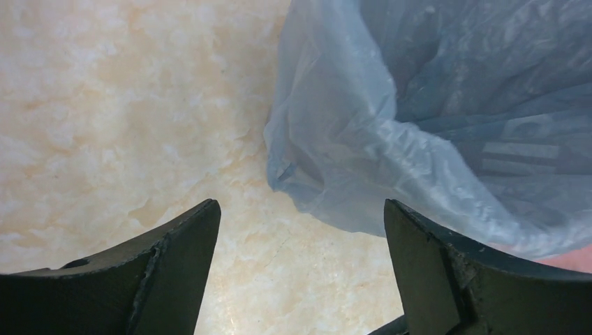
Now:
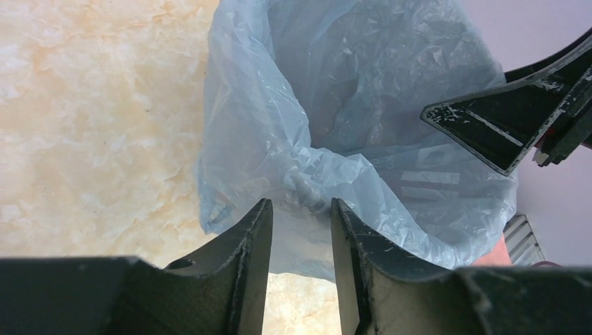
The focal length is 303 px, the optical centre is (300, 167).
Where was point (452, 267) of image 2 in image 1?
[541, 248]
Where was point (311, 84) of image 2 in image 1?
[388, 48]
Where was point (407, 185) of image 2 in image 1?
[490, 158]
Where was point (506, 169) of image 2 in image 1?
moved
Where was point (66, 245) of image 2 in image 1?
[149, 189]
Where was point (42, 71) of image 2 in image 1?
[135, 30]
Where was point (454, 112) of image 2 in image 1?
moved
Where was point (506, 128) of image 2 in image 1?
moved
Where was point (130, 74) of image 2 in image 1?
[209, 35]
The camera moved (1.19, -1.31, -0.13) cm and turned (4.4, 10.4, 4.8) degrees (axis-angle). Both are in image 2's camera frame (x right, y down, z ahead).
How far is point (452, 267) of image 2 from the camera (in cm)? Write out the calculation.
Same point in image 1: (541, 248)
Lens distortion: small
With the camera's turn undone = (541, 248) rotated by (-4.4, -10.4, -4.8) degrees = (471, 246)
Parallax in y = 246 - 267 = -21 px
Pixels from centre = 246 - 167 = 79 px
Depth = (focal length · move down - pixels from centre · move ahead) / parallax = (303 · (-1.31) - 79 · (-0.13)) / (-21) = (-396.93 - (-10.27)) / (-21) = -386.66 / (-21) = 18.4 cm
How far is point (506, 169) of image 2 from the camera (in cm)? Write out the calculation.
Same point in image 1: it moved, so can't triangulate
Depth by eye ≈ 21.8 cm
